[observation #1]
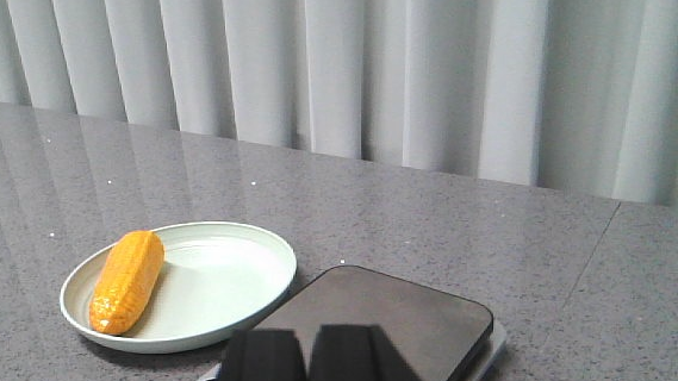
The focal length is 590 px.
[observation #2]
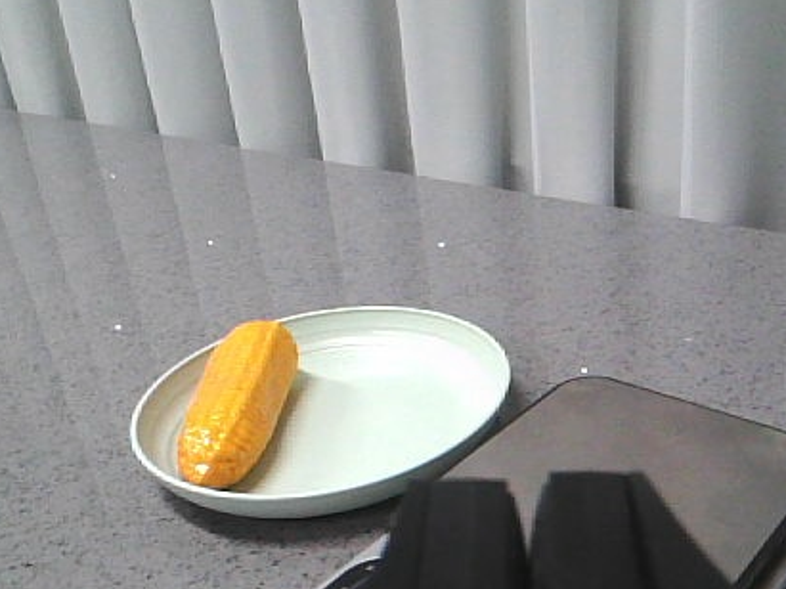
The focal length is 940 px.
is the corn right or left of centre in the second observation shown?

left

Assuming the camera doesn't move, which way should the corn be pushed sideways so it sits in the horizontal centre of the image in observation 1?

right

